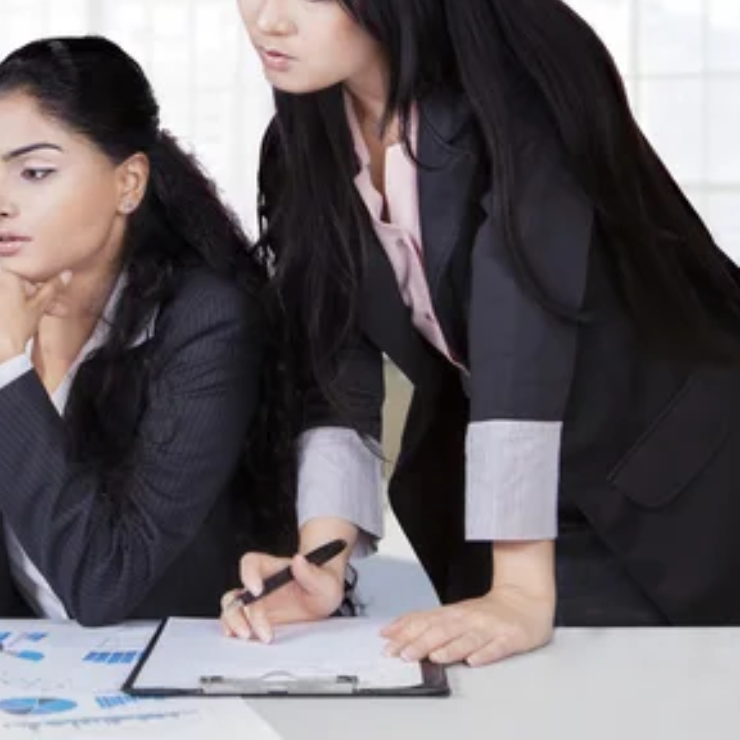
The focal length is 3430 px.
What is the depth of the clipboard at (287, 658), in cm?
342.2
